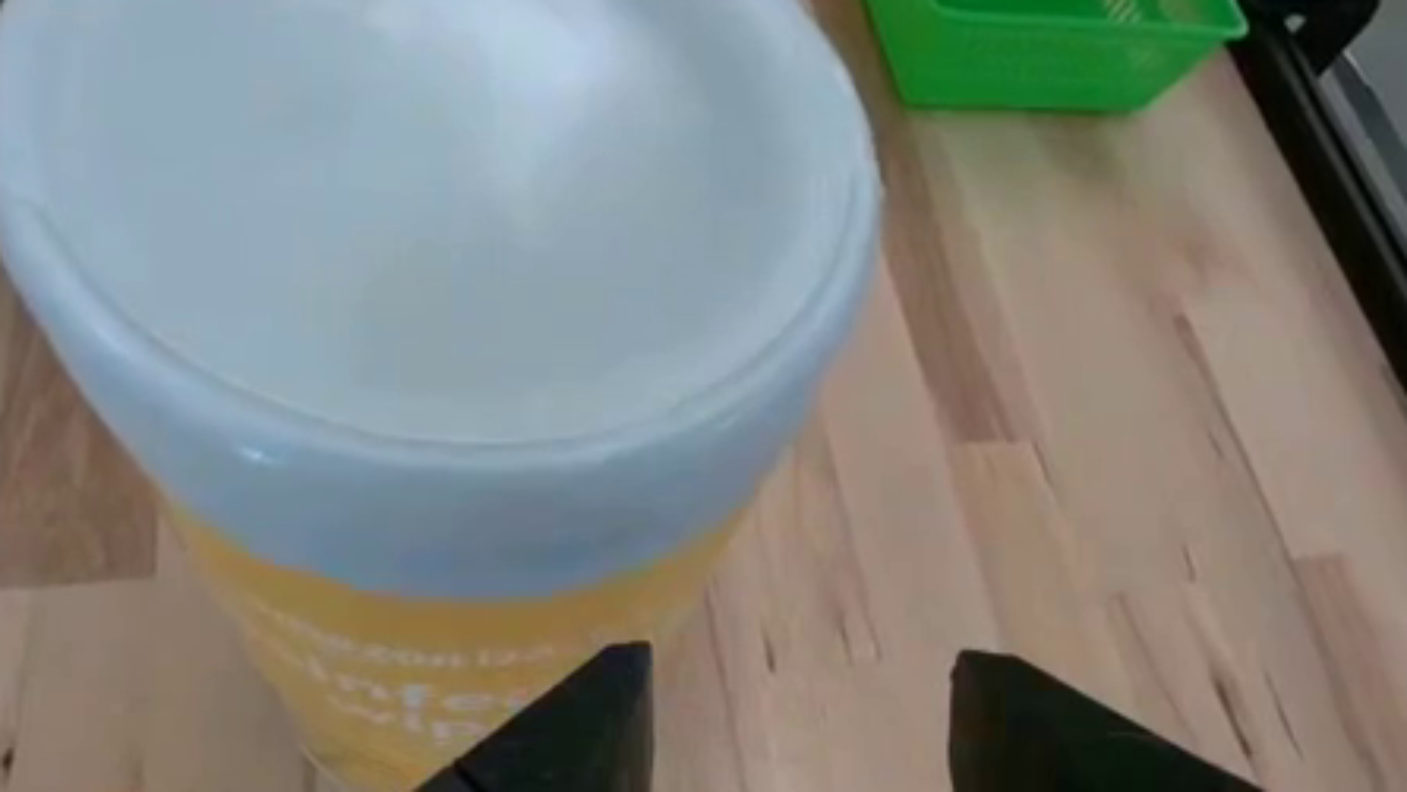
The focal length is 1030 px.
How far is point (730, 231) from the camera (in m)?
0.124
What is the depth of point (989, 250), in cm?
42.6
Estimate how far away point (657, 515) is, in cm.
12.1
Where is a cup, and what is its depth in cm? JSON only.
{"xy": [433, 187], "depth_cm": 11.8}
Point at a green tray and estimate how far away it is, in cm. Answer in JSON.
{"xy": [1064, 23], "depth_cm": 41.4}
